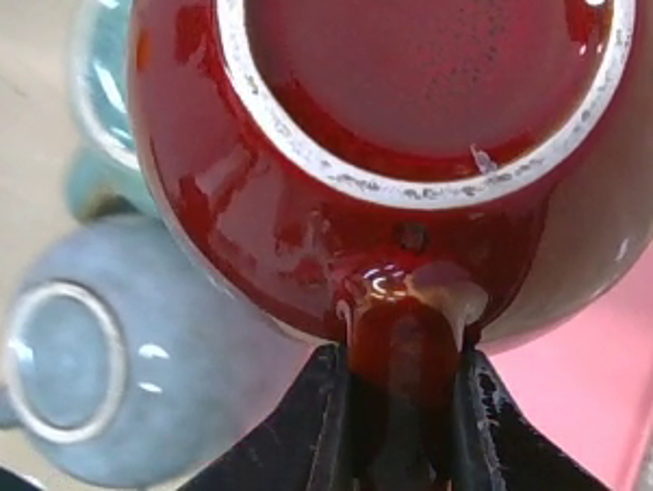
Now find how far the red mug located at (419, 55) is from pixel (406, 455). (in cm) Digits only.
5.5
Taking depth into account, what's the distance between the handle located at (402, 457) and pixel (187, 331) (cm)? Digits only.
16.6
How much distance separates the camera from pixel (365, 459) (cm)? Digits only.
12.0
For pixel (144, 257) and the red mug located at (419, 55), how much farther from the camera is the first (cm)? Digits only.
17.4
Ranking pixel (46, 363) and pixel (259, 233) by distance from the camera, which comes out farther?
pixel (46, 363)
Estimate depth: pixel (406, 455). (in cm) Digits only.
11.9
